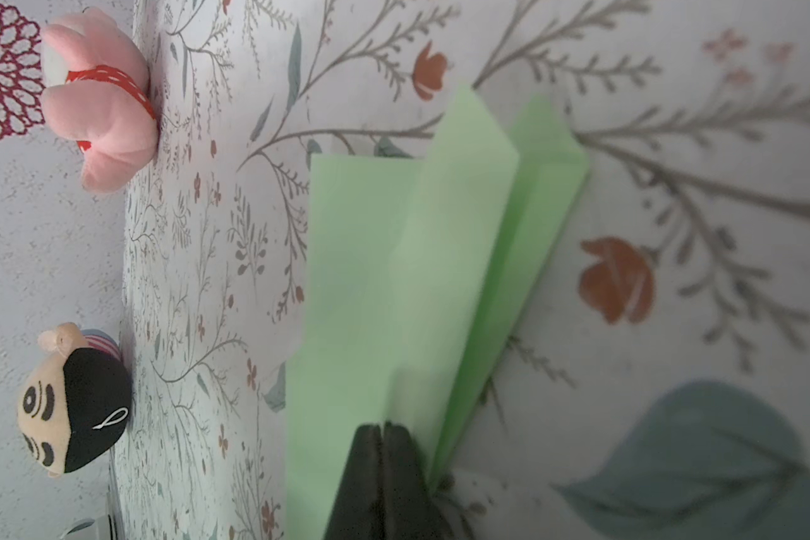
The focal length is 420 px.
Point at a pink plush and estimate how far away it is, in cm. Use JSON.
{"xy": [99, 112], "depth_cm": 32.9}
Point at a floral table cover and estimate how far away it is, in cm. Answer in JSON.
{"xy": [731, 428], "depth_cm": 5.0}
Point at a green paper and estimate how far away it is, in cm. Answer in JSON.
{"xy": [554, 167], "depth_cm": 6.8}
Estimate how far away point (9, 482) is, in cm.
58.1
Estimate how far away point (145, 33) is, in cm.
47.4
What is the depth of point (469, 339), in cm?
8.0
